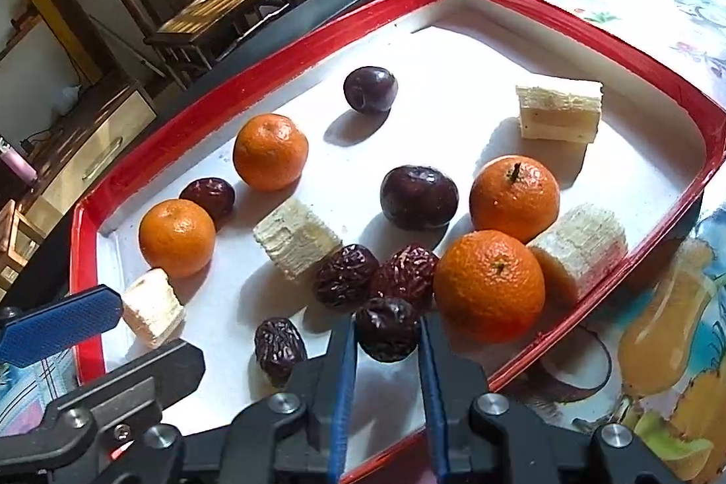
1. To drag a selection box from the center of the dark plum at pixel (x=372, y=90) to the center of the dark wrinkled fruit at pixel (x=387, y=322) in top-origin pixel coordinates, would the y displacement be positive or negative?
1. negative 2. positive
2
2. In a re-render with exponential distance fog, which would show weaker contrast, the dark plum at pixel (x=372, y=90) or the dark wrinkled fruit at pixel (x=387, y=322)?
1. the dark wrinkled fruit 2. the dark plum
2
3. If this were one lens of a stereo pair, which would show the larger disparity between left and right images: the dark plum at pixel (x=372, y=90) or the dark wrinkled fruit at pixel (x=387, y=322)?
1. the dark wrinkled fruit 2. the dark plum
1
